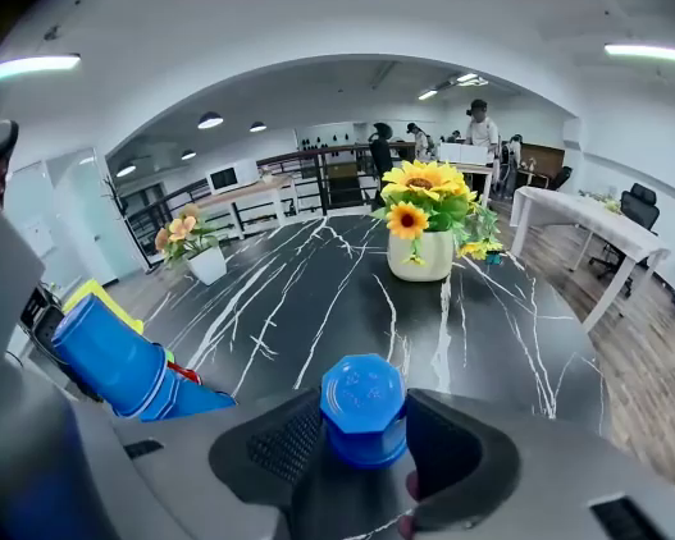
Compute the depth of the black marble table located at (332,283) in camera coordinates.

Roughly 31.5 centimeters

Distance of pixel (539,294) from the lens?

Roughly 20.7 centimeters

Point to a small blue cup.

(364,410)

